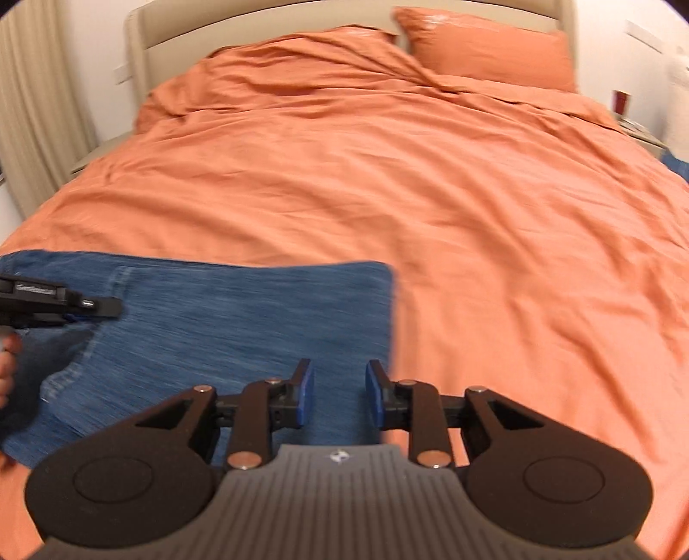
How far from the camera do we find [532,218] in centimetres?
29.7

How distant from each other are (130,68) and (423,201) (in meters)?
1.654

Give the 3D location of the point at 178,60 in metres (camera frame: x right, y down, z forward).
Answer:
(-0.657, -0.941, 0.929)

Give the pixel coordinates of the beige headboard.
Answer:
(142, 39)

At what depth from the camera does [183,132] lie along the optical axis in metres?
0.635

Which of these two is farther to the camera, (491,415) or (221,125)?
(221,125)

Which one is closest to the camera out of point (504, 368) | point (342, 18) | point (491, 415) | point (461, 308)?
point (491, 415)

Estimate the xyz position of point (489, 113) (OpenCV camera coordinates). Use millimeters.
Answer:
(316, -374, 545)

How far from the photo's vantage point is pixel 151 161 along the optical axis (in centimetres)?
54.1

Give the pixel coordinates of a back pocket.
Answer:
(117,280)

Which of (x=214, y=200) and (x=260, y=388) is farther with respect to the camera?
(x=214, y=200)

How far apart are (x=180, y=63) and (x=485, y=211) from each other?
4.340 ft

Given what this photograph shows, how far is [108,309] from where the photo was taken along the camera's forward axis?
0.227 metres

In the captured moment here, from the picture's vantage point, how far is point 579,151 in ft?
1.372

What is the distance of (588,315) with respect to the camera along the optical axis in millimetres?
207

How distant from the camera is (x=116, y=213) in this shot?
40.8 cm

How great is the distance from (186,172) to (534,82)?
100.2 centimetres

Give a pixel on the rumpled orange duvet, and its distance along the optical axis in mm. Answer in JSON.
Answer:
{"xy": [388, 180], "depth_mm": 370}

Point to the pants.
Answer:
[223, 319]

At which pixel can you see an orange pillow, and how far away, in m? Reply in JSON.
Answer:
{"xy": [486, 48], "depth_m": 0.697}

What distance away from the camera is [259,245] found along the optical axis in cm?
31.0

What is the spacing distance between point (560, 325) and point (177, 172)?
577 mm
